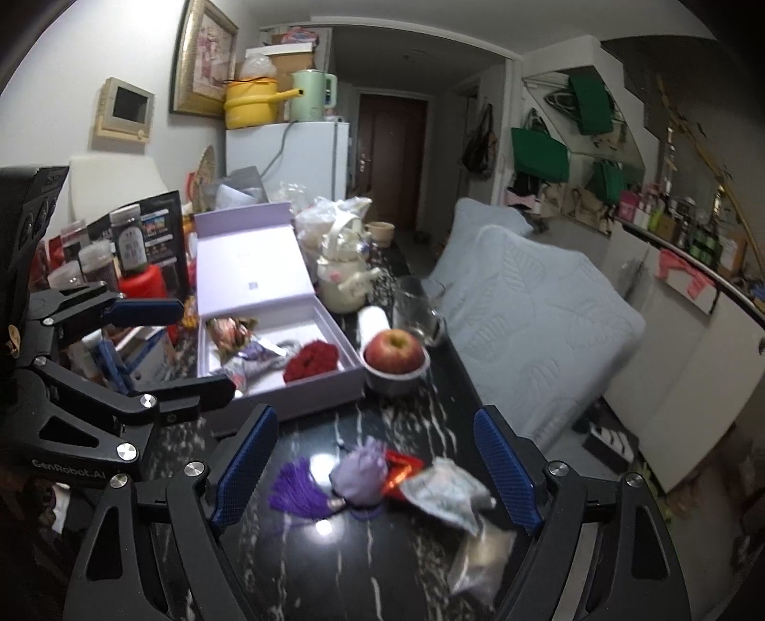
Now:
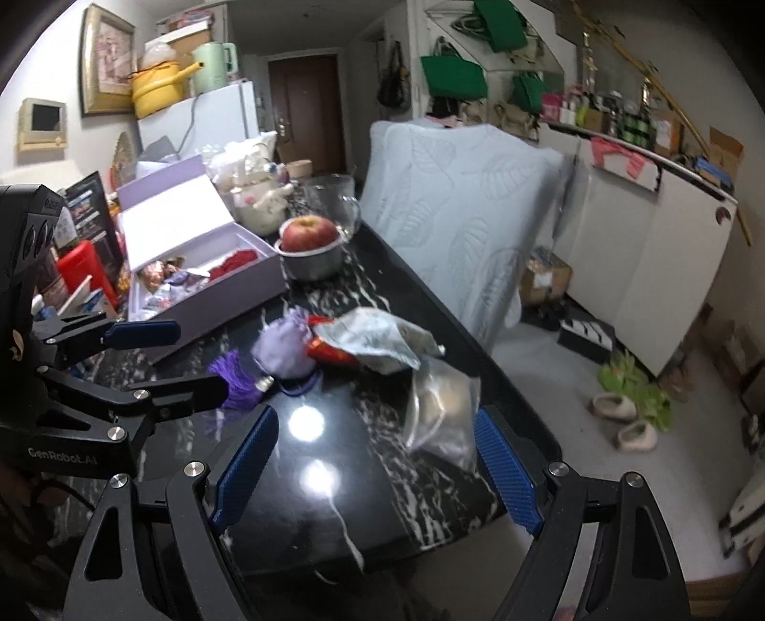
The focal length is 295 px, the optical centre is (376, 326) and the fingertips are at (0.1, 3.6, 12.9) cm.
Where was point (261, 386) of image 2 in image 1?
[332, 505]
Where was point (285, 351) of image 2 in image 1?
[363, 484]
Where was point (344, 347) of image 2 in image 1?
[420, 503]
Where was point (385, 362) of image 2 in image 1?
[450, 522]
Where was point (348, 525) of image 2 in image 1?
out of view
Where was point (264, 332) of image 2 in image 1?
[344, 458]
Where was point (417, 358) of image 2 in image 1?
[477, 525]
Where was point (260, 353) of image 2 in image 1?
[337, 478]
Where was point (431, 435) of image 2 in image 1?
[471, 585]
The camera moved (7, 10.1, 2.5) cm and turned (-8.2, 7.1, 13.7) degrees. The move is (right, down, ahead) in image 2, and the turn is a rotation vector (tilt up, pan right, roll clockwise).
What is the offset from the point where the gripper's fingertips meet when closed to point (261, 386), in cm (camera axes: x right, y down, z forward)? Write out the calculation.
Same point in image 1: (332, 505)
Lens distortion: too large to triangulate
Estimated depth ≈ 25.6 cm
Right of the camera ≈ -10.7 cm
Down from the camera ≈ 5.6 cm
From the fingertips = (right, down, depth) - fingertips = (-10.7, 5.6, 25.6) - (0.1, 3.6, 12.9) = (-10.8, 2.0, 12.7) cm
Is that point where the fingertips would close? no
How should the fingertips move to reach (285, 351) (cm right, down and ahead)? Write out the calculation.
Same point in image 1: (363, 484)
Lens distortion: too large to triangulate
Estimated depth ≈ 26.2 cm
Right of the camera ≈ -8.3 cm
Down from the camera ≈ 2.3 cm
From the fingertips = (right, down, depth) - fingertips = (-8.3, 2.3, 26.2) - (0.1, 3.6, 12.9) = (-8.4, -1.3, 13.3) cm
Is that point where the fingertips would close? no
